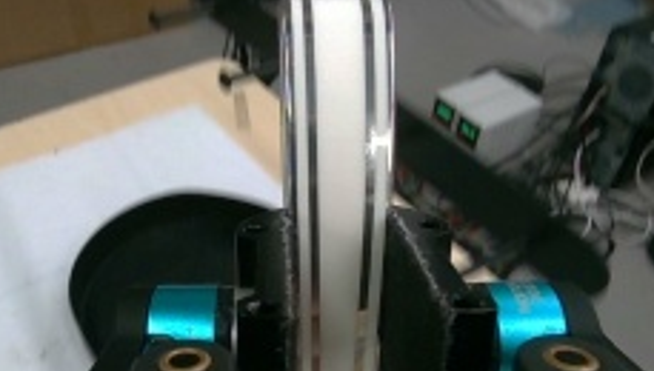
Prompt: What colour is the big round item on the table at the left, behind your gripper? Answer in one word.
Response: Black

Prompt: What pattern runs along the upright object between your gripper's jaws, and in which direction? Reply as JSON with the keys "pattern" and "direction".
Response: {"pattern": "stripes", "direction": "lengthwise"}

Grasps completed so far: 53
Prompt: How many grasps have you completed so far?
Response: 53 grasps

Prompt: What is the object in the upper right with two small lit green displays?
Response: It is a pale, box-shaped electronic device.

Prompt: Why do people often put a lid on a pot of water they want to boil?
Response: A lid keeps heat in, so the water boils sooner.

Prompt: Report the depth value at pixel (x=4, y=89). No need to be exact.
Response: 68 in

